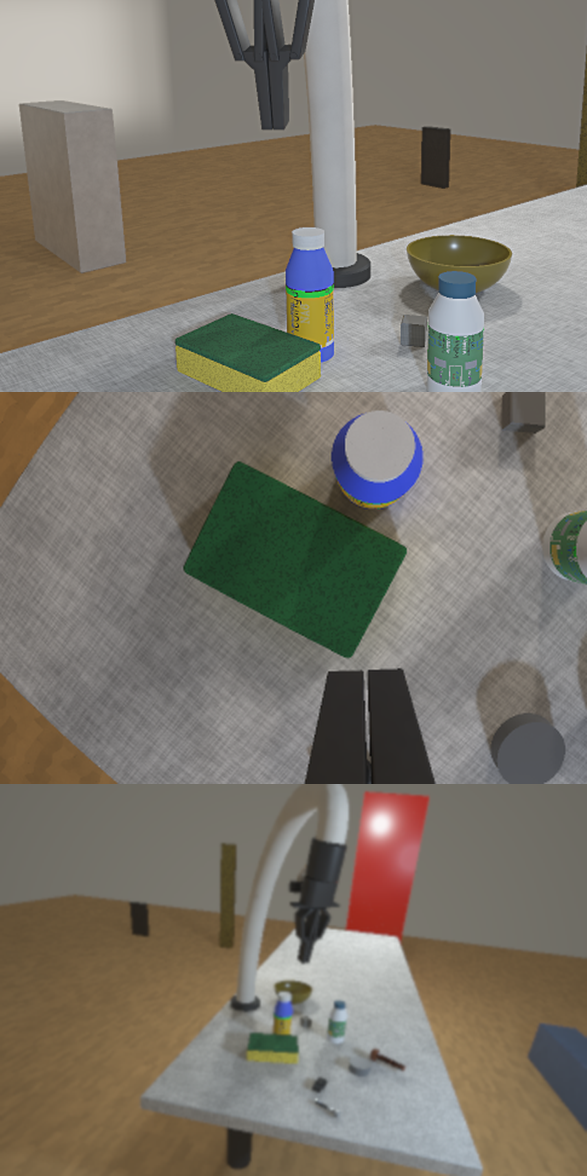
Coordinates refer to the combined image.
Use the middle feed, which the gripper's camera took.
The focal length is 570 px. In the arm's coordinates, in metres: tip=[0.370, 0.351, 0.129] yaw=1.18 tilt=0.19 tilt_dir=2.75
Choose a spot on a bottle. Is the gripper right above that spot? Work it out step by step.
Bottle: pixel (376, 458)
Where the gripper would land: (363, 606)
Offset right in the image ≈ 0.009 m
Offset up in the image ≈ 0.074 m
Image right, in the arm's axes = (cos(yaw), sin(yaw)) = (cos(1.18), sin(1.18)) = (0.381, 0.925)
Image up, in the arm's axes = (-sin(yaw), cos(yaw)) = (-0.925, 0.381)
Move = offset right × image right + offset up × image up = 0.009 × (0.381, 0.925) + 0.074 × (-0.925, 0.381) = (-0.065, 0.037) m
New position = tip + move = (0.370, 0.351) + (-0.065, 0.037) = (0.305, 0.388) m
Distance to move = √((-0.065)² + 0.037²) = 0.075 m
Lined up (within 0.02 m)? 0.075 ≥ 0.02, so no
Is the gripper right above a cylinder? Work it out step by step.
Cylinder: pixel (527, 751)
Where the gripper would land: (363, 606)
Offset right in the image ≈ 0.105 m
Offset up in the image ≈ -0.103 m
Image right, in the arm's axes = (cos(yaw), sin(yaw)) = (cos(1.18), sin(1.18)) = (0.381, 0.925)
Image up, in the arm's axes = (-sin(yaw), cos(yaw)) = (-0.925, 0.381)
Move = offset right × image right + offset up × image up = 0.105 × (0.381, 0.925) + (-0.103) × (-0.925, 0.381) = (0.135, 0.058) m
New position = tip + move = (0.370, 0.351) + (0.135, 0.058) = (0.505, 0.409) m
Distance to move = √(0.135² + 0.058²) = 0.147 m
Lined up (within 0.02 m)? 0.147 ≥ 0.02, so no
